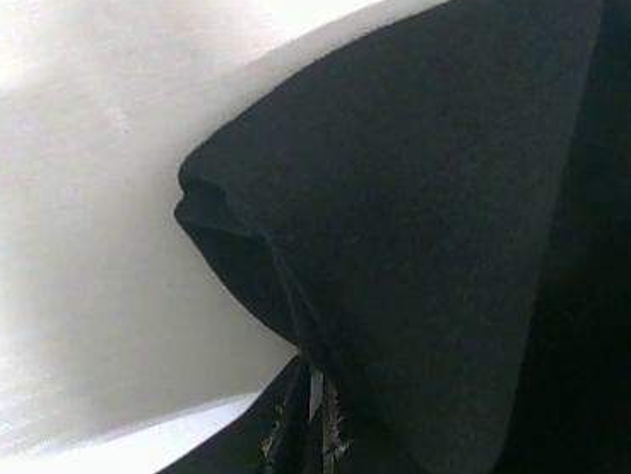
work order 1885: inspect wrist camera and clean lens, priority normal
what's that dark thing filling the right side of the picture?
it looks like a piece of dark fabric with a fold in it.
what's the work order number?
1885
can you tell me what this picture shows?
it's a close-up of dark, folded fabric lying over a pale, whitish surface, with dark gripper fingers poking in at the bottom.
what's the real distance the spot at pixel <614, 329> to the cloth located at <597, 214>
Around 3.8 cm, point to point.
